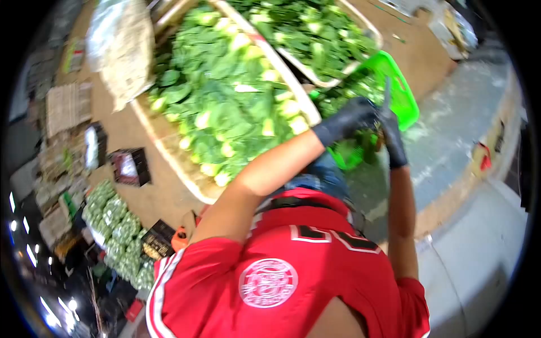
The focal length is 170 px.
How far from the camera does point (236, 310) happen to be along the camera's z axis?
116mm

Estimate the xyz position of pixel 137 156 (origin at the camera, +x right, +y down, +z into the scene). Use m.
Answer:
(-1.356, -0.135, 1.418)

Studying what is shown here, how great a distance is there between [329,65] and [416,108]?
665 millimetres

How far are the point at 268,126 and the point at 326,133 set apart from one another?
0.23m

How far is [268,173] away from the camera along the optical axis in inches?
11.61

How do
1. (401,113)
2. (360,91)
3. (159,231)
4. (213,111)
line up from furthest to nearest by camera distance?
(159,231), (360,91), (401,113), (213,111)

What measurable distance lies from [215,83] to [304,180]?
0.41m

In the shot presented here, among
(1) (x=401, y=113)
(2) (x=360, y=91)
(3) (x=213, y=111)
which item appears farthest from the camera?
(2) (x=360, y=91)

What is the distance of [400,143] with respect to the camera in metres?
0.32

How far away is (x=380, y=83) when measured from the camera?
936 millimetres

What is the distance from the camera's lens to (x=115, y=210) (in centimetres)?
173.6

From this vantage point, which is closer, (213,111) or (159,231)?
(213,111)

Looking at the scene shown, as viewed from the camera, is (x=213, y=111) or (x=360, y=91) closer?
(x=213, y=111)

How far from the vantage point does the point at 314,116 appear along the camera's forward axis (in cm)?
43.8

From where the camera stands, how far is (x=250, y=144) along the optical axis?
0.55m

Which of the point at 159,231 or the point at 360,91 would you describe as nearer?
the point at 360,91

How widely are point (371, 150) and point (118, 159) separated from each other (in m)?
2.30

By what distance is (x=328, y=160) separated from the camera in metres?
0.73

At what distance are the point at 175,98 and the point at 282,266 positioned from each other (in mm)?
618

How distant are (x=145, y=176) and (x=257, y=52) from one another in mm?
1782

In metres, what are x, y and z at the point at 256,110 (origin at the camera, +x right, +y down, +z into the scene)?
(-0.036, -0.180, 0.508)

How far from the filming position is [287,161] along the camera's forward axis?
29.6 centimetres

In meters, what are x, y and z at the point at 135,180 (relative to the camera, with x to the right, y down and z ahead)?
(-1.471, 0.131, 1.507)
